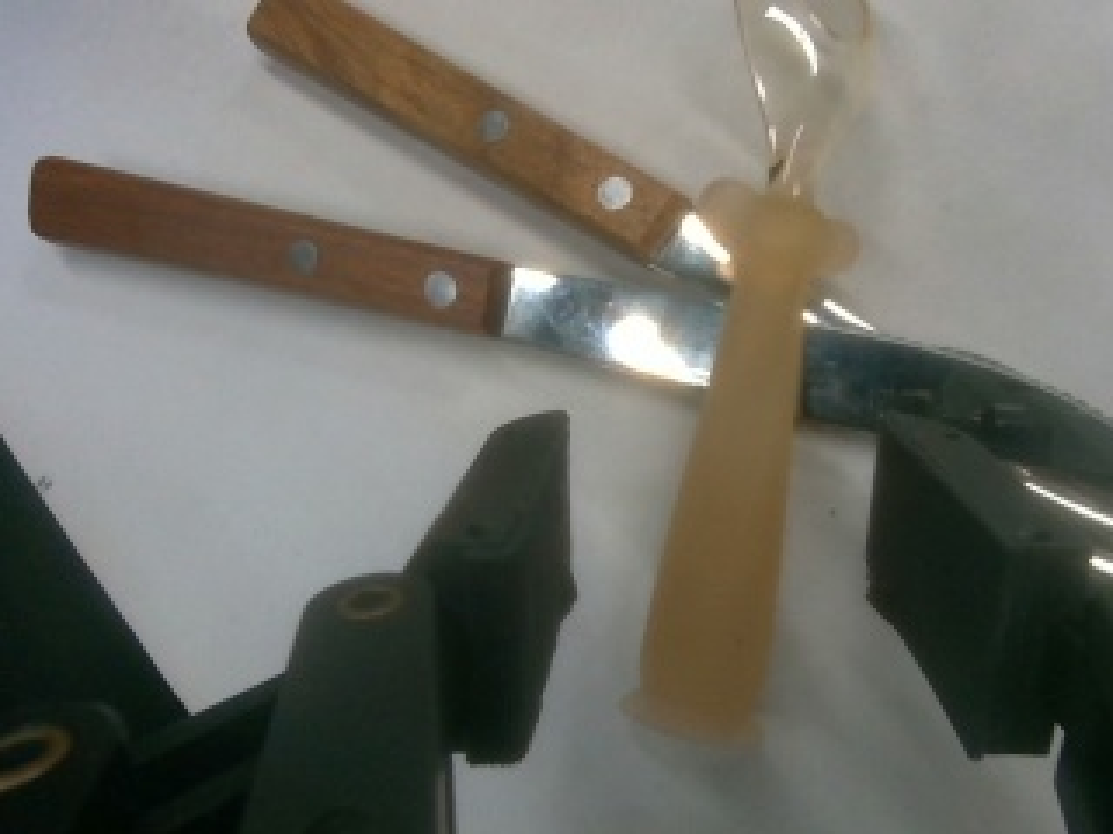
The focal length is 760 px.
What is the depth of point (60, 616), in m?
0.136
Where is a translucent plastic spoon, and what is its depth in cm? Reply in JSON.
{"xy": [711, 609], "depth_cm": 10.7}
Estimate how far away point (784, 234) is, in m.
0.114
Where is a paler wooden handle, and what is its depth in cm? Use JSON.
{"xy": [634, 213], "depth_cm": 12.3}
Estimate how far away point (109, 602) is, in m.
0.135
